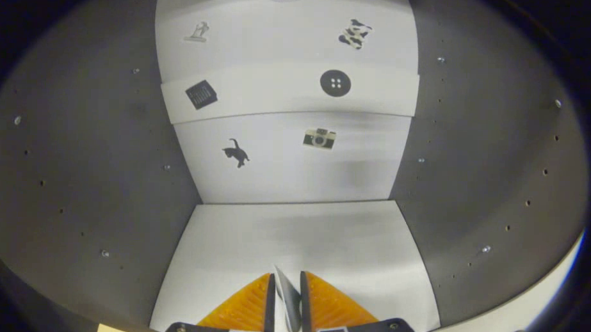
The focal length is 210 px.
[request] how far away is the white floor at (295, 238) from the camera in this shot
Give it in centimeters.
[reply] 25.6 cm
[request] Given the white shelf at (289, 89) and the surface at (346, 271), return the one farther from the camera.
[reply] the white shelf at (289, 89)
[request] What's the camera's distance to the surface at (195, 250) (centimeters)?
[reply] 23.5 cm
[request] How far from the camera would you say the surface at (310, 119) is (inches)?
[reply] 10.6 in
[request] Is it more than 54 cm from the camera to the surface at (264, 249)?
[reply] no
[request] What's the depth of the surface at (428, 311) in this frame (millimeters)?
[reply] 142 mm
